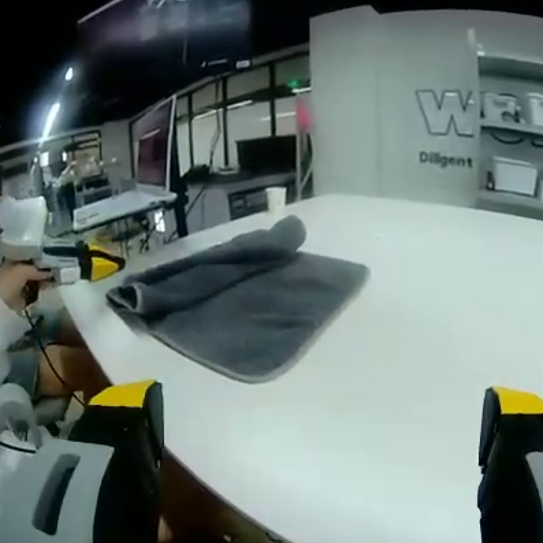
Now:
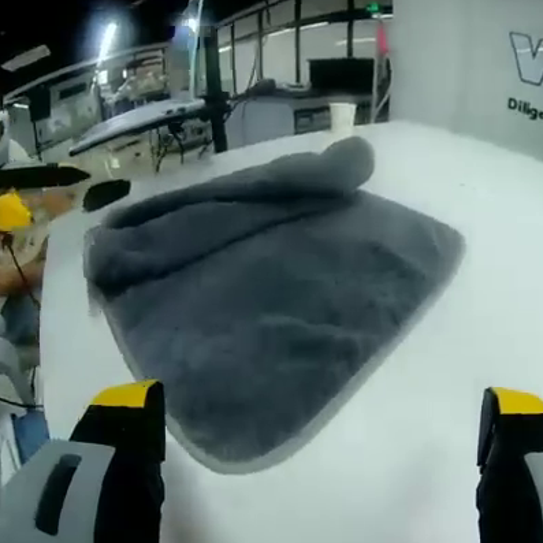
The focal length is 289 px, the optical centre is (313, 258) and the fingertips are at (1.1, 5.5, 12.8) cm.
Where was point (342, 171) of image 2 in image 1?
[286, 240]
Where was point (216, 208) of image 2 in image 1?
[214, 268]
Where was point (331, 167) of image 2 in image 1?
[279, 238]
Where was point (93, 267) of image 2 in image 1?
[144, 305]
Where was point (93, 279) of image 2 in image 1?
[142, 314]
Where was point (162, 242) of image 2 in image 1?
[183, 288]
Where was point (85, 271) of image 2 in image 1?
[128, 312]
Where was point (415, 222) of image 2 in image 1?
[336, 264]
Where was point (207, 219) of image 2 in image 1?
[210, 274]
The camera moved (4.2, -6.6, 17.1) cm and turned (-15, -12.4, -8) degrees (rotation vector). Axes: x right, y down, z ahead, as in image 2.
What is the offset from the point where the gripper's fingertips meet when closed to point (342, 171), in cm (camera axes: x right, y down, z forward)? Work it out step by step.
In image 1: (286, 240)
Lens distortion: too large to triangulate
Estimated depth ~ 31.0 cm
Right of the camera ~ 3.2 cm
Down from the camera ~ -9.6 cm
From the fingertips = (right, down, depth) - fingertips = (3.2, -9.6, 31.0) - (1.1, 5.5, 12.8) = (2.1, -15.1, 18.2) cm
Is that point where the fingertips would close? no
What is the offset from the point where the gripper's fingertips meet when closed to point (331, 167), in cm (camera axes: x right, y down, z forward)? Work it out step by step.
In image 1: (279, 238)
Lens distortion: too large to triangulate
Estimated depth ~ 30.7 cm
Right of the camera ~ 2.0 cm
Down from the camera ~ -10.0 cm
From the fingertips = (right, down, depth) - fingertips = (2.0, -10.0, 30.7) - (1.1, 5.5, 12.8) = (0.9, -15.5, 17.9) cm
Is that point where the fingertips would close? no
